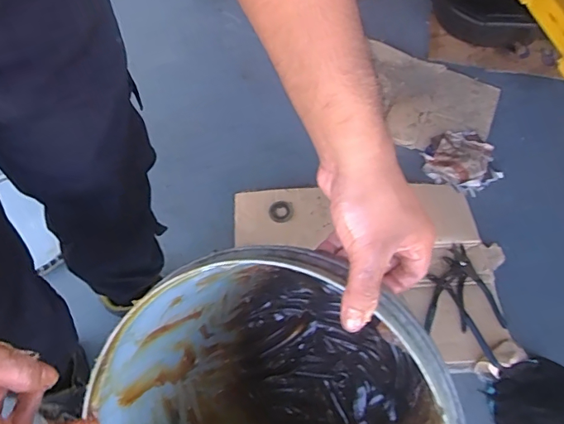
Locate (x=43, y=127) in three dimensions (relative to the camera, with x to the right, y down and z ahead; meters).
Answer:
(-0.230, -0.081, 0.447)

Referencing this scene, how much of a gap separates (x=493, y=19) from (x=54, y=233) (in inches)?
52.34

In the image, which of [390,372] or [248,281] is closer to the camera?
[248,281]

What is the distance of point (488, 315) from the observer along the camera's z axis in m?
1.025

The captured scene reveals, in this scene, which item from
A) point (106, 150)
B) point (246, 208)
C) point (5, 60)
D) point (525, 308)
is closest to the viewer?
point (5, 60)

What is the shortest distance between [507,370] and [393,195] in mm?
809

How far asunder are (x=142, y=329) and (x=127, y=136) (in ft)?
0.909

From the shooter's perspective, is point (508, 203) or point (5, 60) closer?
point (5, 60)

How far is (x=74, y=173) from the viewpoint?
0.517 m

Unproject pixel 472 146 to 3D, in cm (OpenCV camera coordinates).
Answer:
(50.1, -17.3, 121.9)

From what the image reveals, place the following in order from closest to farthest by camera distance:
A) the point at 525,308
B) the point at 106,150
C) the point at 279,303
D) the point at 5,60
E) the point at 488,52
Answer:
1. the point at 5,60
2. the point at 106,150
3. the point at 279,303
4. the point at 525,308
5. the point at 488,52

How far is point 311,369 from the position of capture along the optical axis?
69.7 cm

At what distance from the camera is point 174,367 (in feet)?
1.721

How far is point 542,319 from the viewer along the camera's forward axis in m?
1.222

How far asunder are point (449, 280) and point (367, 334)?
0.452 metres

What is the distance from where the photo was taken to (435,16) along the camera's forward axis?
1.474 meters

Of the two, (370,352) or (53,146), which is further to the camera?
(370,352)

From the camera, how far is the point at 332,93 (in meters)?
0.306

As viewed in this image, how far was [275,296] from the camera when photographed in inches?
27.27

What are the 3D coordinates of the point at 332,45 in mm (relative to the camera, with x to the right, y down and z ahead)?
(32, -106, 295)

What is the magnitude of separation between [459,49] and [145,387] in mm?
1367

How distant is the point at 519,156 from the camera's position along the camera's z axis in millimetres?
1298

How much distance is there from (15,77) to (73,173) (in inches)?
4.99
